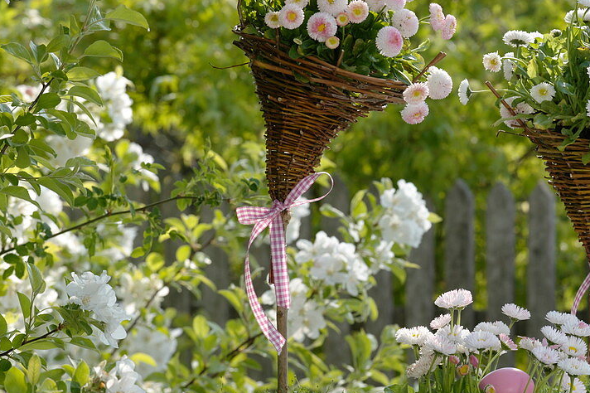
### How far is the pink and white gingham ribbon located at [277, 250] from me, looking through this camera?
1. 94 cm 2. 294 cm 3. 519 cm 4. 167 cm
4

